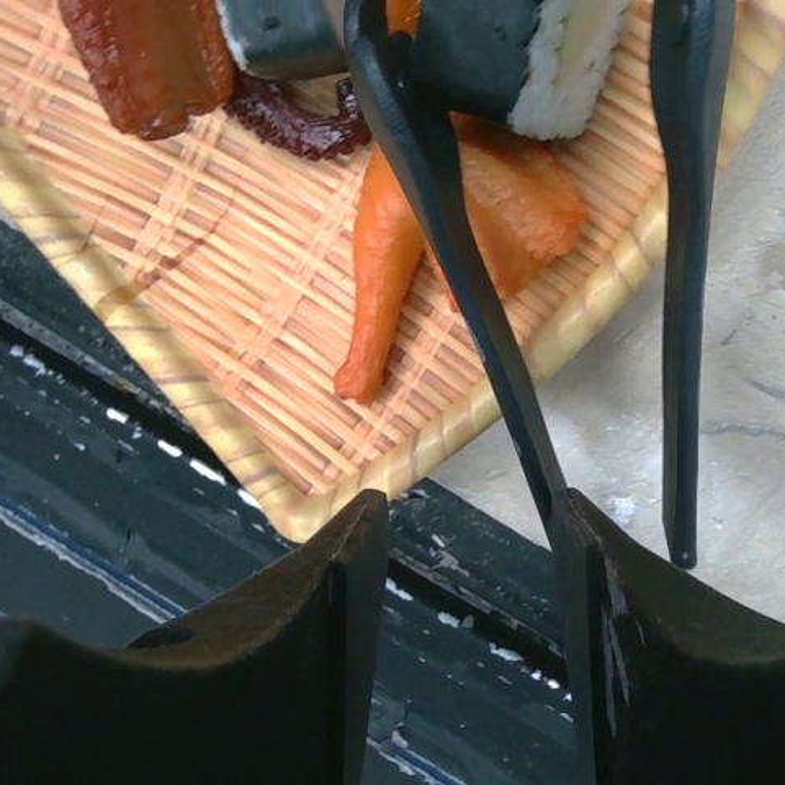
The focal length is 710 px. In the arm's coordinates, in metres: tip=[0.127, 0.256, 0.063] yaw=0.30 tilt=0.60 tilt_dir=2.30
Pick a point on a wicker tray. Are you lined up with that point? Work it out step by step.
Wicker tray: pixel (188, 228)
Going straight down, the gripper lands at: (525, 444)
Offset right in the image: about -0.083 m
Offset up in the image: about 0.059 m
Image right, in the arm's axes = (cos(yaw), sin(yaw)) = (cos(0.30), sin(0.30)) = (0.955, 0.296)
Image up, in the arm's axes = (-sin(yaw), cos(yaw)) = (-0.296, 0.955)
Move = offset right * image right + offset up * image up = -0.083 * (0.955, 0.296) + 0.059 * (-0.296, 0.955) = (-0.097, 0.032) m
New position = tip + move = (0.127, 0.256) + (-0.097, 0.032) = (0.030, 0.288) m
Length of the move = sqrt((-0.097)^2 + 0.032^2) = 0.102 m
Lined up (within 0.02 m)? 0.102 >= 0.02, so no
